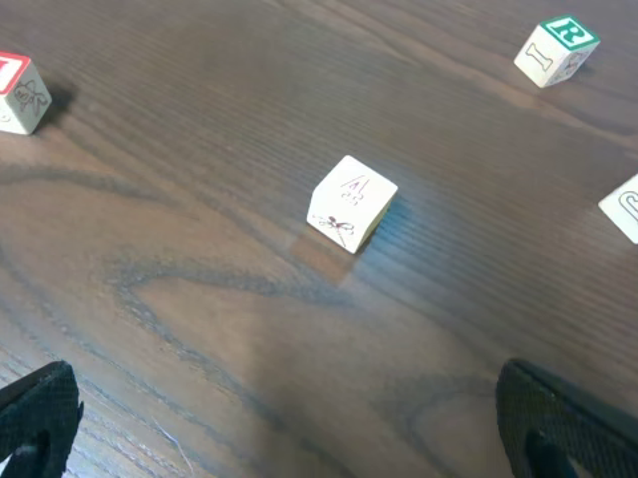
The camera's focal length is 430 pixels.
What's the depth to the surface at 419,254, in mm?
Roughly 229 mm.
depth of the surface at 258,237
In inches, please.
Roughly 8.6 in.
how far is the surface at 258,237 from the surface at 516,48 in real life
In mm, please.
Roughly 245 mm.
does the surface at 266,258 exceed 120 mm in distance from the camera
Yes.
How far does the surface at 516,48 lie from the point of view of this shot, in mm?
Roughly 324 mm.
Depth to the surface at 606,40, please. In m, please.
Roughly 0.343 m.
